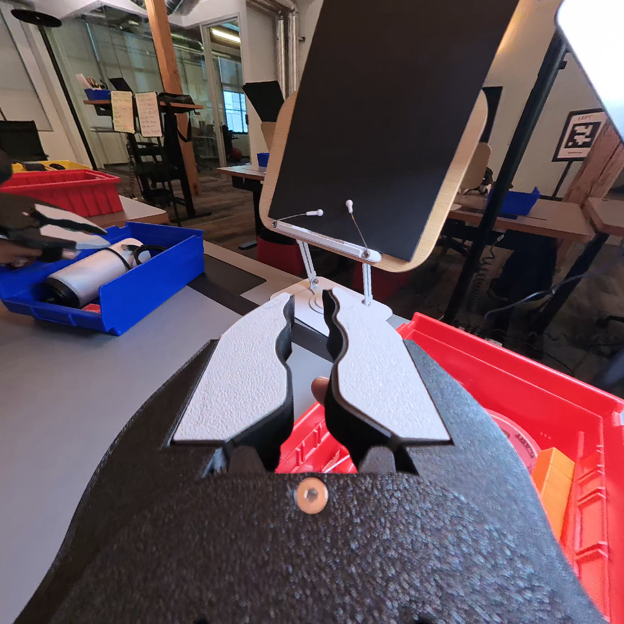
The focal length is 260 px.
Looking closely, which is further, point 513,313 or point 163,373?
point 513,313

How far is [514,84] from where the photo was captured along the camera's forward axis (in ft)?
12.944

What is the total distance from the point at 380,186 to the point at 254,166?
2.448 meters

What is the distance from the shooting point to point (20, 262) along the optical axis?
41.1cm

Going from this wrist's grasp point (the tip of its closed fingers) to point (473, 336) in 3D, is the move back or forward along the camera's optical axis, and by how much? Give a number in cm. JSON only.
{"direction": "forward", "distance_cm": 17.9}

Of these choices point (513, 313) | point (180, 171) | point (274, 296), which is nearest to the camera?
point (274, 296)

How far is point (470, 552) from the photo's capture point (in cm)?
4.3

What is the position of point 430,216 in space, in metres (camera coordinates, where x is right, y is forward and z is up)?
(0.153, 0.339, 0.123)

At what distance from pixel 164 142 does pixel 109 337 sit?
136.71 inches

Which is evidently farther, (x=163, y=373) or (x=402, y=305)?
(x=402, y=305)

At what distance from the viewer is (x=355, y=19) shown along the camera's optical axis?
38.1 cm

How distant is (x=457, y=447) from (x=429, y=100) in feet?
1.371

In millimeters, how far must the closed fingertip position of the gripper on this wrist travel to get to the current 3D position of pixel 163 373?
343

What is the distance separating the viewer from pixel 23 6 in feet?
13.798

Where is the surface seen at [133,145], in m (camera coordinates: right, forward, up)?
(-2.137, 3.139, 1.993)

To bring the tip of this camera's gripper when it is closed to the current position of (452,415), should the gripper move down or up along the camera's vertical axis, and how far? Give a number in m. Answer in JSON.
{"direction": "down", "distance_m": 0.036}

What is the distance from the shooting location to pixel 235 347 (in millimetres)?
91

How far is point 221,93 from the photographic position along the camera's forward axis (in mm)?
4965

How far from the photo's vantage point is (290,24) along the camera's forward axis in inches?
157.17

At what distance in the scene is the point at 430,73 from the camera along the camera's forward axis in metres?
0.328

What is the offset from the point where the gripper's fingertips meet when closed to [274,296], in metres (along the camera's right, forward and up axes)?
(-0.081, 0.431, 0.026)

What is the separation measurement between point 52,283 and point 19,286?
0.182ft

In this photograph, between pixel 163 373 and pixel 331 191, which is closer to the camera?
pixel 163 373

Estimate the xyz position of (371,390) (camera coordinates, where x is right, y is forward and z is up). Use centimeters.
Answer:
(1.7, 7.5, -2.2)

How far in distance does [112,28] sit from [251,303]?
276.43 inches

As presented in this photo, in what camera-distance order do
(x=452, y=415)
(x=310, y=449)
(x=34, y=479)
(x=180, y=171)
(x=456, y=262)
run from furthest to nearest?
1. (x=180, y=171)
2. (x=456, y=262)
3. (x=34, y=479)
4. (x=310, y=449)
5. (x=452, y=415)

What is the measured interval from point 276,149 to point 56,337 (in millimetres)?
504
